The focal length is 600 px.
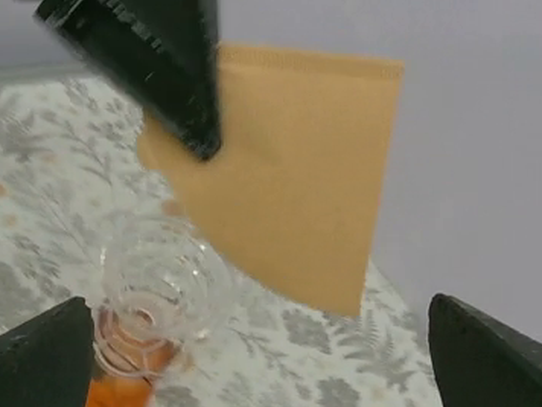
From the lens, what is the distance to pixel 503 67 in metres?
0.673

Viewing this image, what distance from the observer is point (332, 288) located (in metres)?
0.280

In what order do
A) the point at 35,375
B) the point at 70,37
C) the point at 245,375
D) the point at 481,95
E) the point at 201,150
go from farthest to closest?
the point at 481,95, the point at 245,375, the point at 201,150, the point at 70,37, the point at 35,375

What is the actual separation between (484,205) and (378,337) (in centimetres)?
21.5

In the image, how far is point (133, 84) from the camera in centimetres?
24.0

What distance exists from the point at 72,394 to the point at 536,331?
2.319ft

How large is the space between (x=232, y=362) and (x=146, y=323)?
0.657 feet

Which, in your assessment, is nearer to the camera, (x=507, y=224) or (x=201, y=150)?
(x=201, y=150)

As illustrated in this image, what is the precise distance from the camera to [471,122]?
2.344ft

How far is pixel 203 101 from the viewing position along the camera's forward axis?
0.245m

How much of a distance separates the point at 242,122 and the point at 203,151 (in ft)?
0.068

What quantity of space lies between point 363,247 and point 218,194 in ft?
0.231

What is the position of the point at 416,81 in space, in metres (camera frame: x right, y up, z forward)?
(0.180, 0.151, 0.751)

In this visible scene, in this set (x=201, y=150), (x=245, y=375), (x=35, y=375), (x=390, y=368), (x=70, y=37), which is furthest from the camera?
(x=390, y=368)

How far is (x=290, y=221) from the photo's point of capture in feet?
0.879

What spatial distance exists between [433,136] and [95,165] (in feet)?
1.386

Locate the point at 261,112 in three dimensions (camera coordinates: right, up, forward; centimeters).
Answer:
(-0.4, 3.8, 25.5)

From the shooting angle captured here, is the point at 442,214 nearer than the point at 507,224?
No

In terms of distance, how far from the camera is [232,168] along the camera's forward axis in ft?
0.855

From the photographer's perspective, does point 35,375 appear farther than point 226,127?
No

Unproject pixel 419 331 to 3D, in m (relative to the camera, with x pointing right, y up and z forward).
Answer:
(0.204, -0.176, 0.814)

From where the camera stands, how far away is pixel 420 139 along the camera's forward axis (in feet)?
2.519

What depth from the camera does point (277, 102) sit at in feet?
0.834
